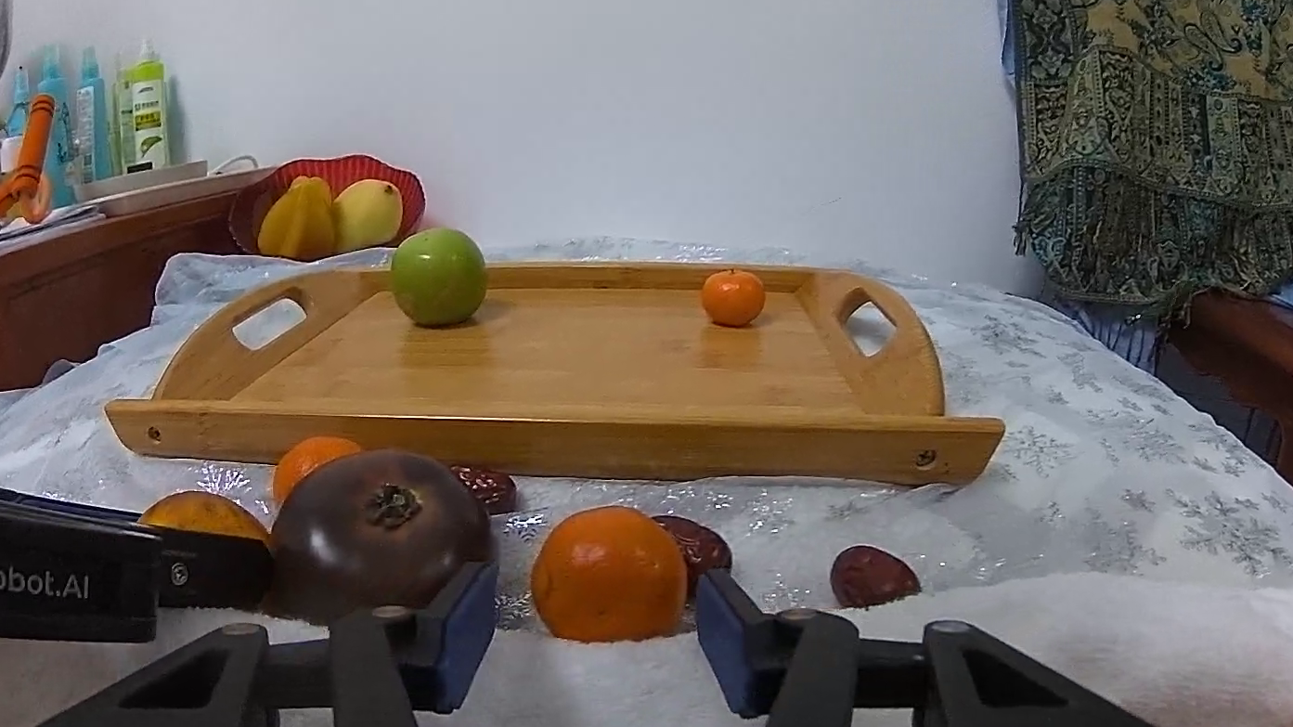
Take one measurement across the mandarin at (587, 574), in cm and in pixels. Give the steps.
Actual size ≈ 4.1 cm
Opposite edges: (529, 577), (686, 571)
Size in pixels = √((686 - 529)² + (577 - 571)²) = 157 px
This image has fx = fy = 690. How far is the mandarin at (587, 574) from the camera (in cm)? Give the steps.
Distance = focal length · actual size / size in pixels = 690 · 4.1 / 157 = 18.0 cm
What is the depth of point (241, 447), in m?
0.263
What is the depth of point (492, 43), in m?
0.735
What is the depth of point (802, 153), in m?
0.734
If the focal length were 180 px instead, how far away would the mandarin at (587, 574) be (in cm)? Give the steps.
Distance = focal length · actual size / size in pixels = 180 · 4.1 / 157 = 4.7 cm
